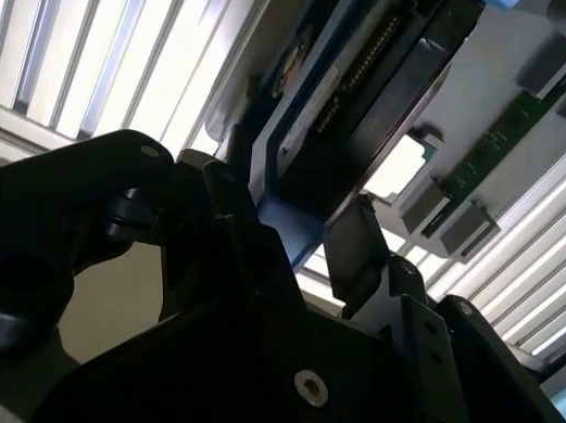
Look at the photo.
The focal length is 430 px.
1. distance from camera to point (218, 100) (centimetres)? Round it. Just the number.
26
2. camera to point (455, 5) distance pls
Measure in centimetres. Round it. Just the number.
10
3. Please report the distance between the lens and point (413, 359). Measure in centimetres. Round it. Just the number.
8
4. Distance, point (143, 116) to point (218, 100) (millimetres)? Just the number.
51
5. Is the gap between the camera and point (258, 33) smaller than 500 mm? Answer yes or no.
yes
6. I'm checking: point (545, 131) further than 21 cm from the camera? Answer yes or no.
yes
